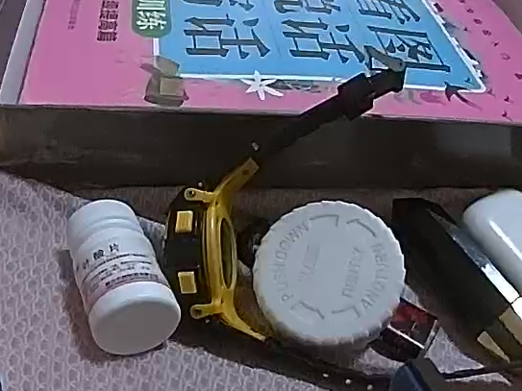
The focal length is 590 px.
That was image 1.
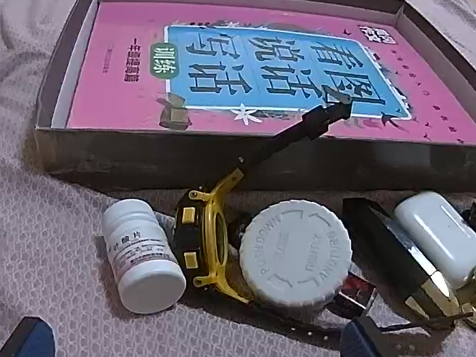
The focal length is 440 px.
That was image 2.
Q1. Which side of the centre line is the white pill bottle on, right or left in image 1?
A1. Left

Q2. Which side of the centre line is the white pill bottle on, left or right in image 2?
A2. Left

